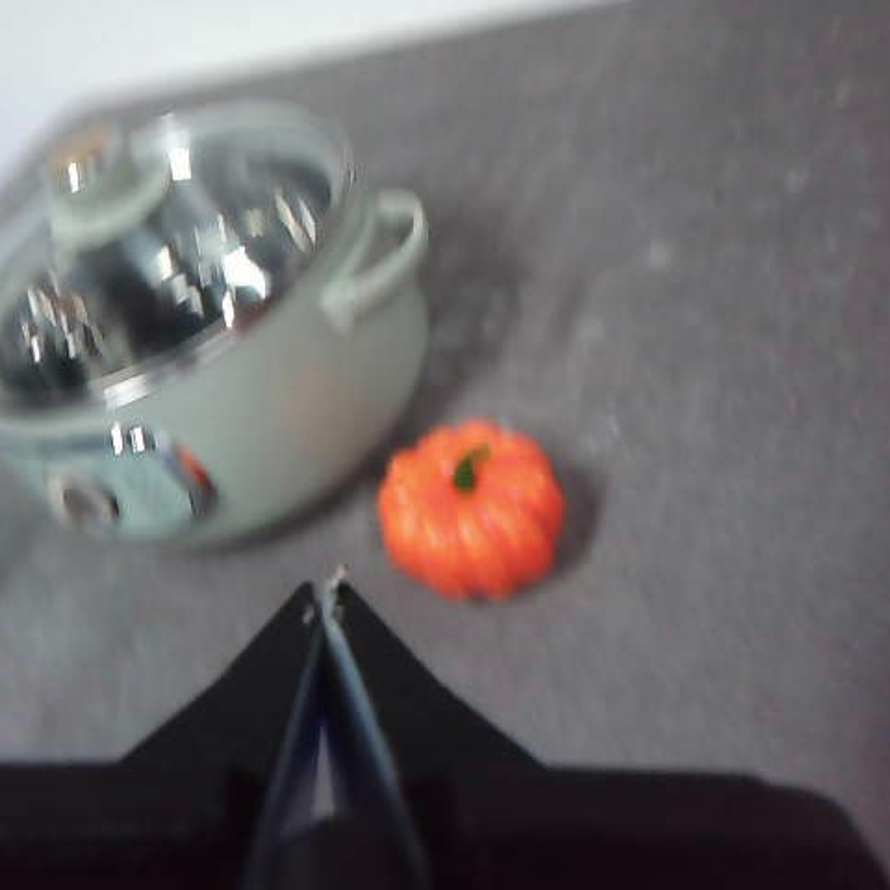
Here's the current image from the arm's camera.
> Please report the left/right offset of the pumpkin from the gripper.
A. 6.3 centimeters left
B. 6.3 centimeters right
B
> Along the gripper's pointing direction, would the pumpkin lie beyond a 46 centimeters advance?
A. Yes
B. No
B
